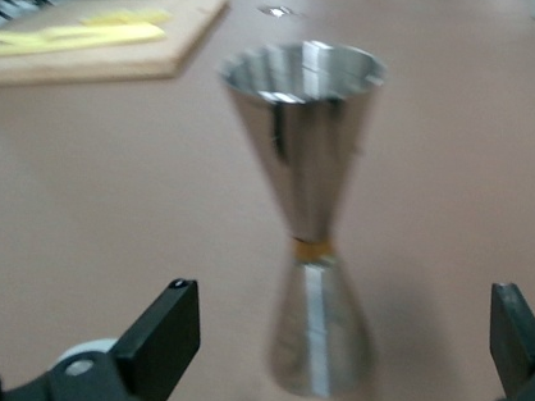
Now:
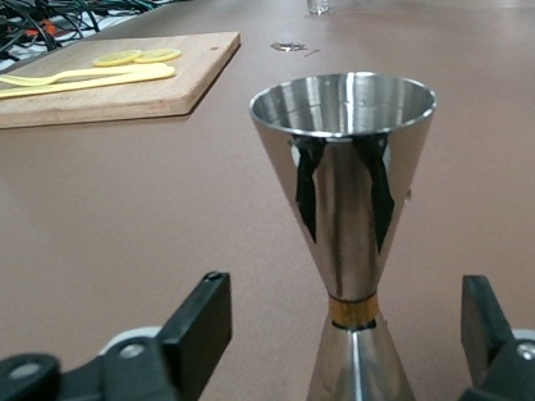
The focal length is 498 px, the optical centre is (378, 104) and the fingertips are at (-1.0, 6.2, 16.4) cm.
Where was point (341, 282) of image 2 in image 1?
[302, 225]
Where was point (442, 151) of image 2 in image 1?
[420, 118]
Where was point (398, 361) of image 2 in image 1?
[355, 296]
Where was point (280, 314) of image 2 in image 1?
[258, 258]
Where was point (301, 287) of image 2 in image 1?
[277, 236]
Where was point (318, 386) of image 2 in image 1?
[281, 313]
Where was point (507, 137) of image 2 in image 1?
[482, 105]
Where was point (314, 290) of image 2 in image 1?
[286, 237]
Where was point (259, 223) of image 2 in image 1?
[240, 178]
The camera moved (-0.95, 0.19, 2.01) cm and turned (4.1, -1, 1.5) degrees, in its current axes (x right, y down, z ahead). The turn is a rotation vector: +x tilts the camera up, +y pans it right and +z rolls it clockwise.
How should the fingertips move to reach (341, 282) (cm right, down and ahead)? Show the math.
Match in image 1: (302, 225)
Lens distortion: small
Without the rotation = (302, 225) rotated by (-4.1, 1, -1.5) degrees = (313, 265)
Shift in x = 313 - 341 = -28 px
Pixels from centre = 313 - 378 = -65 px
Depth = (focal length * move right - pixels from centre * move ahead) / shift = (498 * (-0.95) - (-65) * 2.01) / (-28) = (-473.1 - (-130.65)) / (-28) = -342.45 / (-28) = 12.2 cm
Right of the camera = (x - centre x) * depth / focal length = (341 - 378) * 12.2 / 498 = -0.9 cm
Down from the camera = (y - centre y) * depth / focal length = (282 - 104) * 12.2 / 498 = 4.4 cm
From the fingertips = (right, down, depth) - fingertips = (-0.9, 4.4, 12.2) - (-1.0, 6.2, 16.4) = (0.1, -1.8, -4.2) cm
Between the fingers? no
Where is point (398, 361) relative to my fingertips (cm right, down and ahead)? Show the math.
Match in image 1: (355, 296)
Lens distortion: small
Without the rotation = (355, 296) rotated by (-4.1, 1, -1.5) degrees = (369, 338)
Shift in x = 369 - 398 = -29 px
Pixels from centre = 369 - 378 = -9 px
Depth = (focal length * move right - pixels from centre * move ahead) / shift = (498 * (-0.95) - (-9) * 2.01) / (-29) = (-473.1 - (-18.09)) / (-29) = -455.01 / (-29) = 15.7 cm
Right of the camera = (x - centre x) * depth / focal length = (398 - 378) * 15.7 / 498 = 0.6 cm
Down from the camera = (y - centre y) * depth / focal length = (361 - 104) * 15.7 / 498 = 8.1 cm
From the fingertips = (right, down, depth) - fingertips = (0.6, 8.1, 15.7) - (-1.0, 6.2, 16.4) = (1.6, 1.9, -0.7) cm
Between the fingers? no
